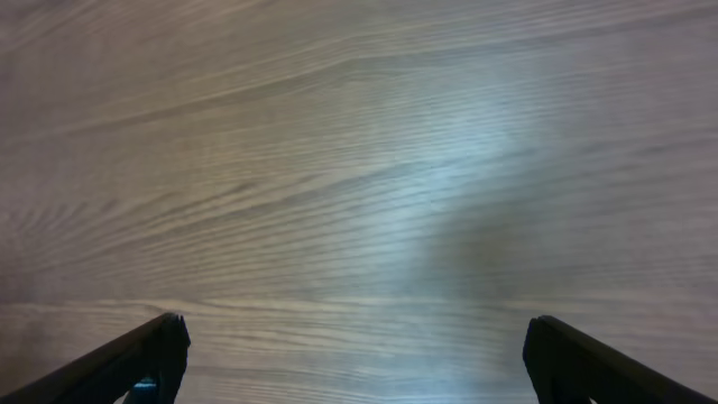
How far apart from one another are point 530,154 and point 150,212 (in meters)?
0.394

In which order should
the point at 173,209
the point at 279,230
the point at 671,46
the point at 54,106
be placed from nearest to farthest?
the point at 671,46 → the point at 279,230 → the point at 173,209 → the point at 54,106

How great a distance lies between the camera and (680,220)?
26.5cm

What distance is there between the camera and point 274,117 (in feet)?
1.184

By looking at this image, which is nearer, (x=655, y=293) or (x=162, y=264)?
(x=655, y=293)

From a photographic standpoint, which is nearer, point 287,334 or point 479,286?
point 479,286

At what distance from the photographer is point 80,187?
44.1cm

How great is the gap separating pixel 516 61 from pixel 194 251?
36.3cm

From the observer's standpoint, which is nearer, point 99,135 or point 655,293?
point 655,293

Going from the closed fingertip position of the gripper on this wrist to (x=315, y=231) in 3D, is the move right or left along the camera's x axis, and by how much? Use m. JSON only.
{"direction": "left", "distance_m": 0.038}

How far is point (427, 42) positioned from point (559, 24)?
0.103m

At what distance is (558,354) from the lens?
0.081 meters

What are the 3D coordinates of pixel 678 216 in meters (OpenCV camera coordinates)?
(0.238, 0.011, 0.265)

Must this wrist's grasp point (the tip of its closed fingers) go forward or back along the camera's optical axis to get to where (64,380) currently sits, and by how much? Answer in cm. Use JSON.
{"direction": "back", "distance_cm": 3.5}

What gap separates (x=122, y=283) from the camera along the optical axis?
425 mm

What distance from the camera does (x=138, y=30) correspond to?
40.9cm

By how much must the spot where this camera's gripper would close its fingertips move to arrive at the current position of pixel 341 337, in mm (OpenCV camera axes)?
(-13, 95, 251)

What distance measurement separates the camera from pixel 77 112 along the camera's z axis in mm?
439

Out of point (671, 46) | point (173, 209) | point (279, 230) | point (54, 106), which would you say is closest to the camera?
point (671, 46)

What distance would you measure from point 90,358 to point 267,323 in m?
0.319

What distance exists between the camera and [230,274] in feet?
1.249

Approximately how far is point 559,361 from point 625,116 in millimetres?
270

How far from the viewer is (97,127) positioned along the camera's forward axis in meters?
0.431

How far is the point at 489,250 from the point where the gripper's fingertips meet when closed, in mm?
238

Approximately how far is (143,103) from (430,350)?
0.401m

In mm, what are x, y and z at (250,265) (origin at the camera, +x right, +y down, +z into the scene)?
(-108, 67, 373)

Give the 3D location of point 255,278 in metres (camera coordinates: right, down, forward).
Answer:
(-0.103, 0.080, 0.372)
